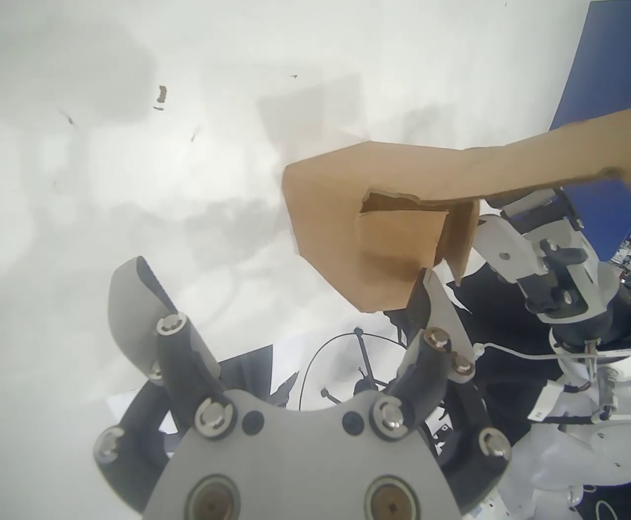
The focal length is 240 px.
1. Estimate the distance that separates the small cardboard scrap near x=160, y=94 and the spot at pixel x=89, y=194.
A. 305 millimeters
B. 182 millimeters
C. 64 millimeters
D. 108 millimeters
C
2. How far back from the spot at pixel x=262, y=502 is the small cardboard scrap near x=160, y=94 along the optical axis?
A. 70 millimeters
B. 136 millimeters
A
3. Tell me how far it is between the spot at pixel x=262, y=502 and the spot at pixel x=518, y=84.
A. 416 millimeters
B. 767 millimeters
A
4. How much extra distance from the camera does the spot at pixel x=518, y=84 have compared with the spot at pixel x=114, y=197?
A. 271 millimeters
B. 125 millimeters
B
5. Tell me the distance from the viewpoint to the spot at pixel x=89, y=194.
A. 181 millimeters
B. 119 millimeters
B
